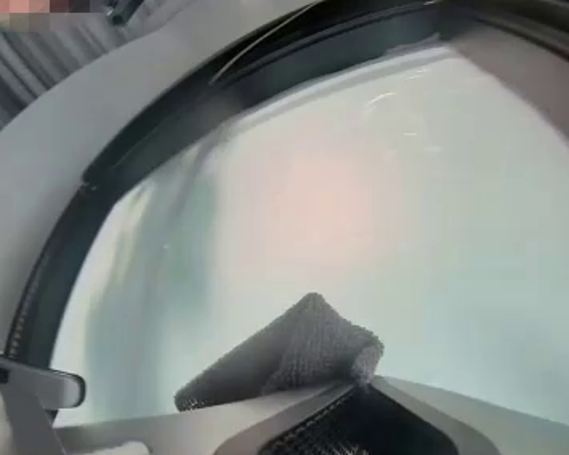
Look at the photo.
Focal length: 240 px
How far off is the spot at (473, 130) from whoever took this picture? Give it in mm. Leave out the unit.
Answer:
149
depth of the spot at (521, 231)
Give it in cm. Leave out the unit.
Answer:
8.8
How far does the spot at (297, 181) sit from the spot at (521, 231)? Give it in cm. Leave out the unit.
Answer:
18.1
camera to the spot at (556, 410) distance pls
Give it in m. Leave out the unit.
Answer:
0.037
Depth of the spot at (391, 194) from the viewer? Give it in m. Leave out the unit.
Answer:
0.155
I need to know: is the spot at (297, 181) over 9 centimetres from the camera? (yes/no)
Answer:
Yes.
